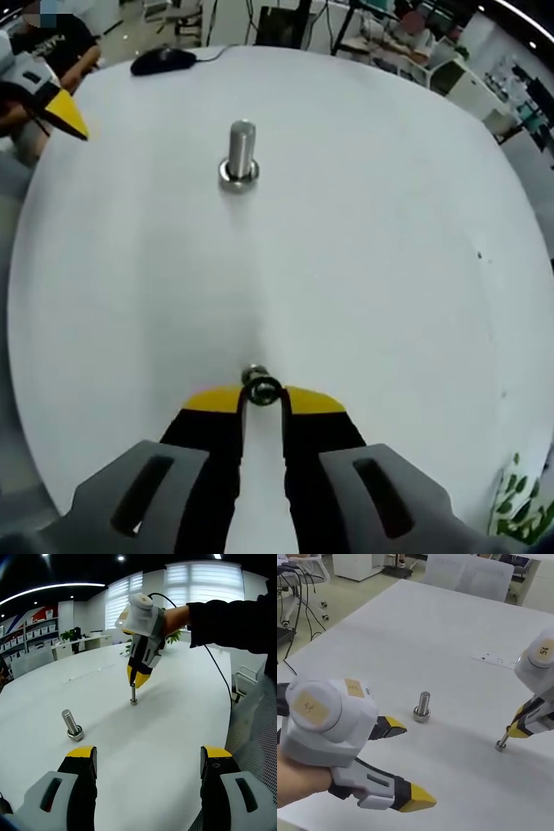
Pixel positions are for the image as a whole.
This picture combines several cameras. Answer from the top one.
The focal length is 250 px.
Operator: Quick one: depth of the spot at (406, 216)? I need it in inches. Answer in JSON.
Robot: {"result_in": 9.6}
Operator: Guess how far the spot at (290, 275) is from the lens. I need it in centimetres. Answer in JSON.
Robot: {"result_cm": 19.6}
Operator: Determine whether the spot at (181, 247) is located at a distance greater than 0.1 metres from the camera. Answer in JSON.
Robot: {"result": true}
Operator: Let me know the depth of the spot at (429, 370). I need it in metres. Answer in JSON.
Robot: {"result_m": 0.199}
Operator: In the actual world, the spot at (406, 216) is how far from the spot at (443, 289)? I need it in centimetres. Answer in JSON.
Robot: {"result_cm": 9.1}
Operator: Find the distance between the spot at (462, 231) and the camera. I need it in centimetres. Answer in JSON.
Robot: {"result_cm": 26.5}
